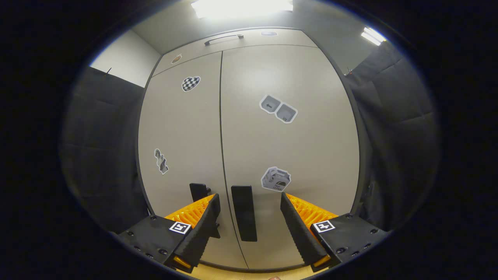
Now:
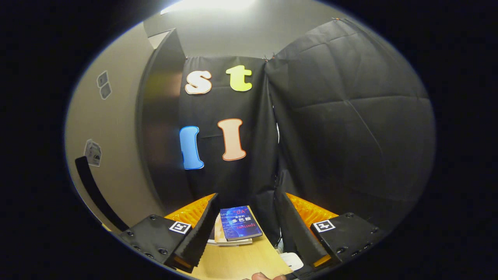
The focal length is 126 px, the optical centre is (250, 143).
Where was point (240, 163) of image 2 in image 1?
hidden
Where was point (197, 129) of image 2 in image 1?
hidden
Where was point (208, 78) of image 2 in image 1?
hidden
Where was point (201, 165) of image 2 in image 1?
hidden
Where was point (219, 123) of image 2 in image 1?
hidden
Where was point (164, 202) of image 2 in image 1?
hidden
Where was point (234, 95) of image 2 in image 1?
hidden
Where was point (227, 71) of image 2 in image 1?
hidden
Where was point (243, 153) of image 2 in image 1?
hidden
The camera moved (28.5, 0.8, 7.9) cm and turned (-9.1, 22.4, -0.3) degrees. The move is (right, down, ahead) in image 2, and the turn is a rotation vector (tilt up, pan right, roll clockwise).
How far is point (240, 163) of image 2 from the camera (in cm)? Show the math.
Same point in image 1: hidden, so can't triangulate
Estimated depth ≈ 85.2 cm
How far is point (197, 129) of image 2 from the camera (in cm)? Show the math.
Same point in image 1: hidden, so can't triangulate
Estimated depth ≈ 72.6 cm
